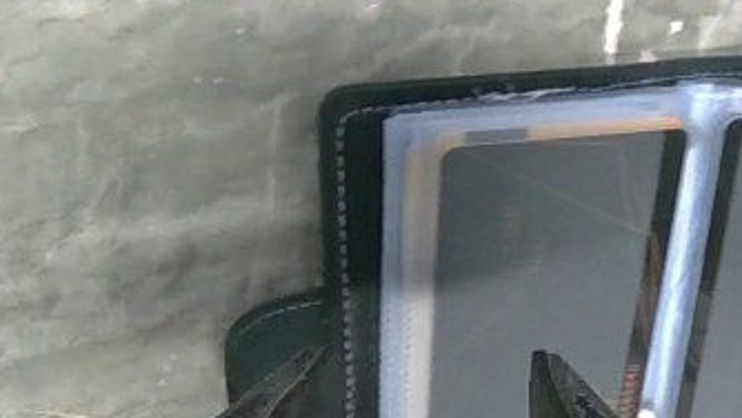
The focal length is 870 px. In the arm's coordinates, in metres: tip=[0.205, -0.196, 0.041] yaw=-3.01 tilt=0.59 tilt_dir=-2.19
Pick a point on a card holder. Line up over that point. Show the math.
Card holder: at (512, 214)
Where the gripper would land: (421, 305)
Gap right in the image ≈ 0.018 m
Gap up in the image ≈ 0.017 m
Image right, in the arm's axes = (cos(yaw), sin(yaw)) = (cos(-3.01), sin(-3.01)) = (-0.991, -0.131)
Image up, in the arm's axes = (-sin(yaw), cos(yaw)) = (0.131, -0.991)
Move = gap right * image right + gap up * image up = 0.018 * (-0.991, -0.131) + 0.017 * (0.131, -0.991) = (-0.016, -0.019) m
New position = tip + move = (0.205, -0.196) + (-0.016, -0.019) = (0.189, -0.215) m
Length of the move = sqrt((-0.016)^2 + (-0.019)^2) = 0.025 m
Lined up before the move (within 0.02 m)? 0.025 >= 0.02, so no
